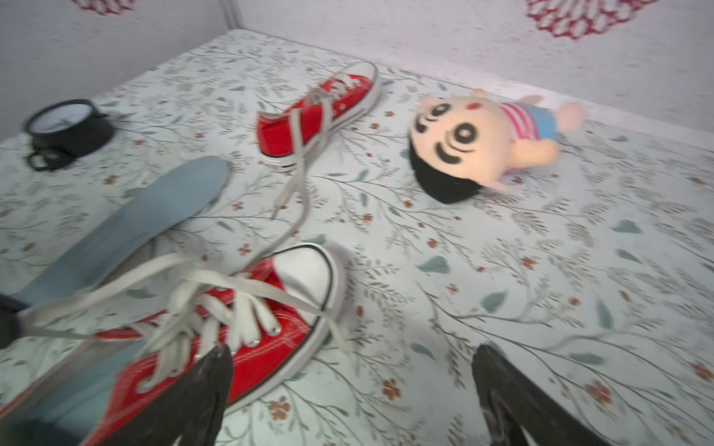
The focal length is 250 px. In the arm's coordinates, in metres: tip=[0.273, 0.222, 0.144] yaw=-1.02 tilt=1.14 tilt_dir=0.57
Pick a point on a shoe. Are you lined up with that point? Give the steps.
Shoe: pixel (335, 103)
Spot straight below the gripper: (362, 398)
Gap right in the picture ≈ -0.032 m
Gap up in the picture ≈ 0.320 m
Picture right, in the arm's axes = (cos(yaw), sin(yaw)) = (cos(-1.02), sin(-1.02)) = (0.523, -0.852)
Picture up, in the arm's axes = (-sin(yaw), cos(yaw)) = (0.852, 0.523)
Move = gap right · picture right + gap up · picture up = -0.032 · (0.523, -0.852) + 0.320 · (0.852, 0.523) = (0.256, 0.195) m
New position = tip + move = (0.273, 0.222) + (0.256, 0.195) = (0.529, 0.417) m
Distance to move = √(0.256² + 0.195²) = 0.322 m
Lined up (within 0.02 m)? 0.322 ≥ 0.02, so no
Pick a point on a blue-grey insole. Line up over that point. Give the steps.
Blue-grey insole: pixel (179, 194)
Spot straight below the gripper: (362, 398)
Gap right in the picture ≈ -0.227 m
Gap up in the picture ≈ 0.197 m
Picture right, in the arm's axes = (cos(yaw), sin(yaw)) = (cos(-1.02), sin(-1.02)) = (0.523, -0.852)
Picture up, in the arm's axes = (-sin(yaw), cos(yaw)) = (0.852, 0.523)
Move = gap right · picture right + gap up · picture up = -0.227 · (0.523, -0.852) + 0.197 · (0.852, 0.523) = (0.049, 0.296) m
New position = tip + move = (0.273, 0.222) + (0.049, 0.296) = (0.322, 0.518) m
Distance to move = √(0.049² + 0.296²) = 0.300 m
Lined up to begin with (within 0.02 m)? 0.300 ≥ 0.02, so no
